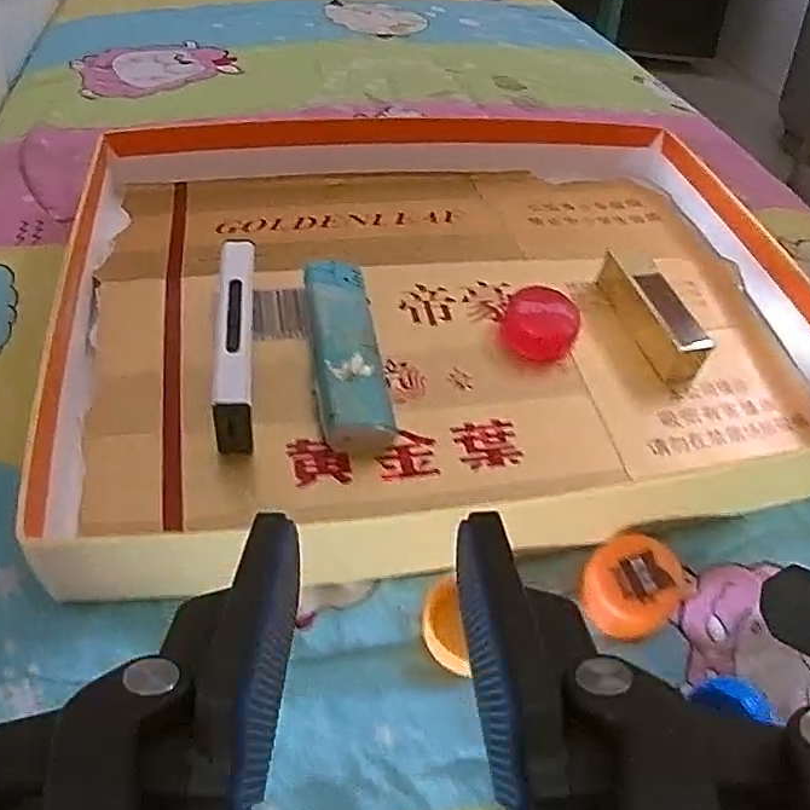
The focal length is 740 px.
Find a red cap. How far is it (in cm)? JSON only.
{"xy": [536, 324], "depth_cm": 27.3}
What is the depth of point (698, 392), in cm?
27.3
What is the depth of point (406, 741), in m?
0.17
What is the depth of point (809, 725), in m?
0.07
